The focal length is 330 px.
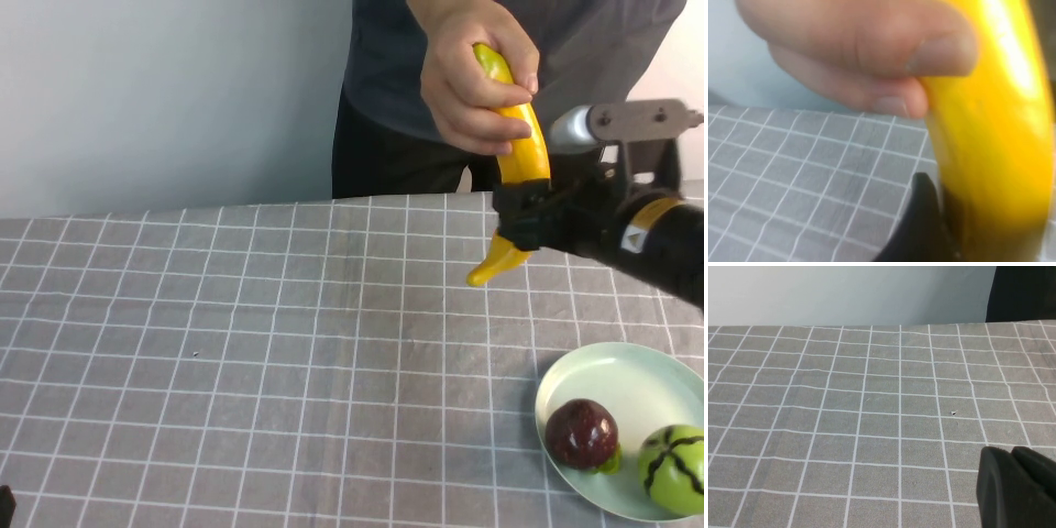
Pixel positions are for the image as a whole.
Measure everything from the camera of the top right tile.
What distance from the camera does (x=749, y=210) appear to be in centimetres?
47.0

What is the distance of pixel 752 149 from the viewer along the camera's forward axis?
0.543 metres

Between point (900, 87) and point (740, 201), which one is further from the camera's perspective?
point (740, 201)

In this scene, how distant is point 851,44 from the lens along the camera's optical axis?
0.082 meters

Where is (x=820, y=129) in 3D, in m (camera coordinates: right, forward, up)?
(-0.100, 0.544, 0.014)

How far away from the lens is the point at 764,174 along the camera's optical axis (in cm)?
50.5

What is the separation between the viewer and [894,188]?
442 millimetres

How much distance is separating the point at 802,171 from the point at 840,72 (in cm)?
41.6

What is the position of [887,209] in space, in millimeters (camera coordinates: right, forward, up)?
(9, 421, -91)

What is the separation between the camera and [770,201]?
473mm

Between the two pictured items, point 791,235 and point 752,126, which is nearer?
point 791,235

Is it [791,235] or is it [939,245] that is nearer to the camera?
[939,245]

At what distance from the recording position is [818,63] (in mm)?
101

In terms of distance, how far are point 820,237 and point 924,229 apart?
1.205ft

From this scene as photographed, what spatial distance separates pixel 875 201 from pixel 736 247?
0.191 m

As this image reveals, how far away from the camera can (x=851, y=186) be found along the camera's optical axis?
46.1 cm
